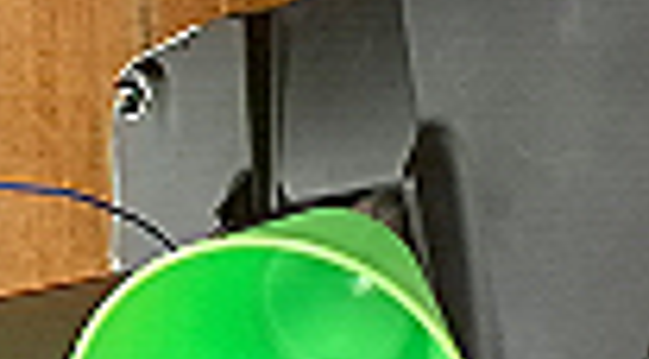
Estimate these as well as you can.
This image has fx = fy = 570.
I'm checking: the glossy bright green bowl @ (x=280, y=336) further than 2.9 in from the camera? yes
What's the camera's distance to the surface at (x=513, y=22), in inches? About 17.2 in.
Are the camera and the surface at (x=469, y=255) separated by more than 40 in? no
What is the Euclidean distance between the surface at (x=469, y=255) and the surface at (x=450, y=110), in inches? Estimated: 4.6 in.
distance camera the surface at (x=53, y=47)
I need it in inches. Roughly 49.8 in from the viewpoint.
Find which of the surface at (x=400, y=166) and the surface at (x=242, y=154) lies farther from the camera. The surface at (x=242, y=154) is more distant.
